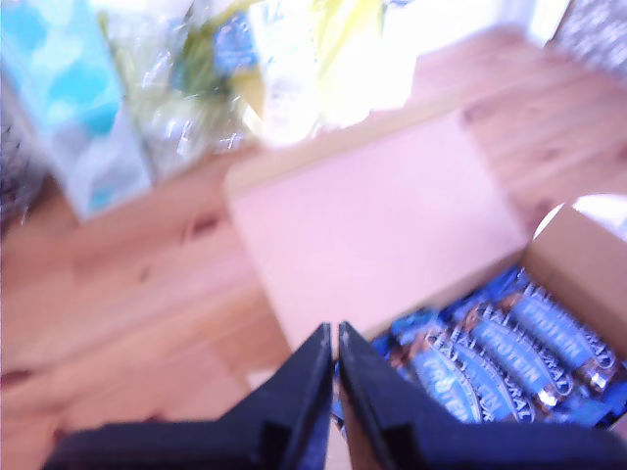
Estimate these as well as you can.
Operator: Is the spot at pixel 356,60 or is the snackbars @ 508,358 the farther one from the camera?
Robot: The spot at pixel 356,60.
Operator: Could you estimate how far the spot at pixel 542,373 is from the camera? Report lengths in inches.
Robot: 13.7 in.
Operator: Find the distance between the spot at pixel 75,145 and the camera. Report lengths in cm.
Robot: 52.0 cm.
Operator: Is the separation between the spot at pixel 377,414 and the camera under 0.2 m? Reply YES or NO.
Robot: YES.
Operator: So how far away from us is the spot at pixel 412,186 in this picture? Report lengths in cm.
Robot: 39.0 cm.
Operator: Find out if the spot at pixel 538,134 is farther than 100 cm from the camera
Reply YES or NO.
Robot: NO.
